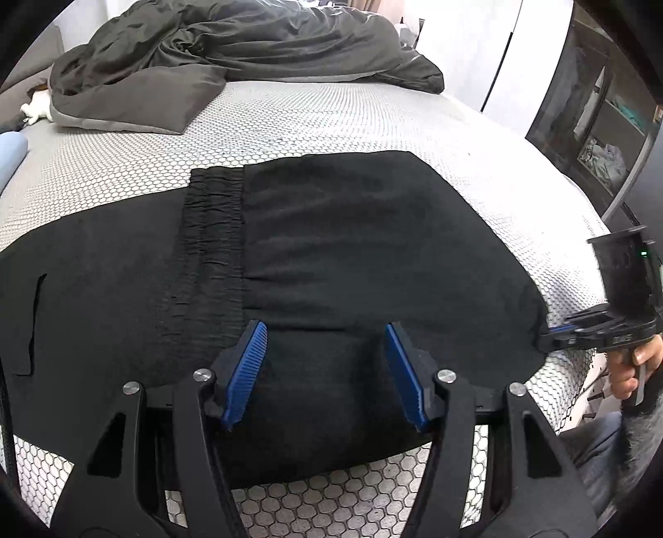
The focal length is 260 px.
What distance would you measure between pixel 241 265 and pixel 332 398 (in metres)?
0.105

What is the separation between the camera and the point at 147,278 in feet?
0.530

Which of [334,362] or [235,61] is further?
[235,61]

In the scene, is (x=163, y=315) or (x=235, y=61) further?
(x=235, y=61)

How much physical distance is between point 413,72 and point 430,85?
0.385 ft

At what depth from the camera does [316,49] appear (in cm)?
65.2

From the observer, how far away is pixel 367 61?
2.447 ft

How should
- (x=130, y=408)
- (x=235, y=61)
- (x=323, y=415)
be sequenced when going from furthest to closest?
1. (x=235, y=61)
2. (x=323, y=415)
3. (x=130, y=408)

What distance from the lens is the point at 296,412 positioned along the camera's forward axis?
0.121 meters

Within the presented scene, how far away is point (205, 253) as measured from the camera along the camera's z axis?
6.83 inches

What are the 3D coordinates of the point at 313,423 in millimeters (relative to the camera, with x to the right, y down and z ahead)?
(-6, 86, 118)

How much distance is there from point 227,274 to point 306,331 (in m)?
0.066

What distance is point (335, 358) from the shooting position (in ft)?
0.465

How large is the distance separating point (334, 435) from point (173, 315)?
12.4 cm

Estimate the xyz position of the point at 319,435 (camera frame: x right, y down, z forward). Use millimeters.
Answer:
(-3, 92, 116)

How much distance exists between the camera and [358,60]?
0.731 metres

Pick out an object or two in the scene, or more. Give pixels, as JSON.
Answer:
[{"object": "honeycomb-patterned mattress", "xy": [332, 112]}, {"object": "black pants", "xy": [332, 248]}, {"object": "ribbed waistband", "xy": [211, 248]}, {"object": "crumpled dark grey duvet", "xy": [232, 50]}]

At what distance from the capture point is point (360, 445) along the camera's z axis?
117 mm
